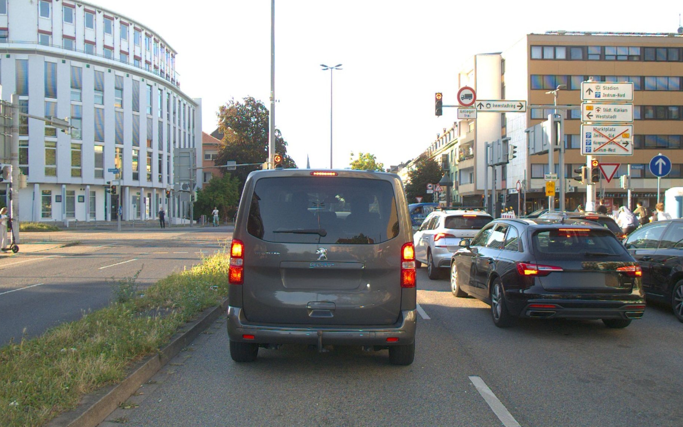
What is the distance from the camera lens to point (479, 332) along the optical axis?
767 cm

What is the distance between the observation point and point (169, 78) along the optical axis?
77492mm

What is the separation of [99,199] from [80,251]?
4228 centimetres

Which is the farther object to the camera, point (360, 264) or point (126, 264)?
point (126, 264)

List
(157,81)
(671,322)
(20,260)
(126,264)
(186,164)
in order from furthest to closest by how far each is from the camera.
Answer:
1. (157,81)
2. (186,164)
3. (20,260)
4. (126,264)
5. (671,322)

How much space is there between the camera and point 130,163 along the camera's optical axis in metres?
64.6

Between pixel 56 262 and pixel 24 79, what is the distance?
151 ft

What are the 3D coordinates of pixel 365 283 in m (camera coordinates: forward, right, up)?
(5.49, 0.22, -0.62)

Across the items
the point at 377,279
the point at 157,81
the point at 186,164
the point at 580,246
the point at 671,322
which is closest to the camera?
the point at 377,279

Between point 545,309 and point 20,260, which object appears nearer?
point 545,309

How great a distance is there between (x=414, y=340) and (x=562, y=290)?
2.83 meters

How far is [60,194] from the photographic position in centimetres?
5924

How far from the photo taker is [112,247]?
25469mm

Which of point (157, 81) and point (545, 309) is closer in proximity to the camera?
point (545, 309)

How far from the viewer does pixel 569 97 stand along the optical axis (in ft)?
195

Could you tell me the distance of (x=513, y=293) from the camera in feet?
24.5

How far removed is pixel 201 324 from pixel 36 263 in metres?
13.0

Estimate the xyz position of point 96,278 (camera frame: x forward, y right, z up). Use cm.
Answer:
(1383, -565, -142)

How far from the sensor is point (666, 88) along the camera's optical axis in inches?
2378

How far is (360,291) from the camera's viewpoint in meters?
5.51

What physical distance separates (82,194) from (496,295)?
5990cm

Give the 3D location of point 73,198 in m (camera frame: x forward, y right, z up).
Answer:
(60.40, -26.99, 1.41)

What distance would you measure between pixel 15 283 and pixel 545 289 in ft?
37.2
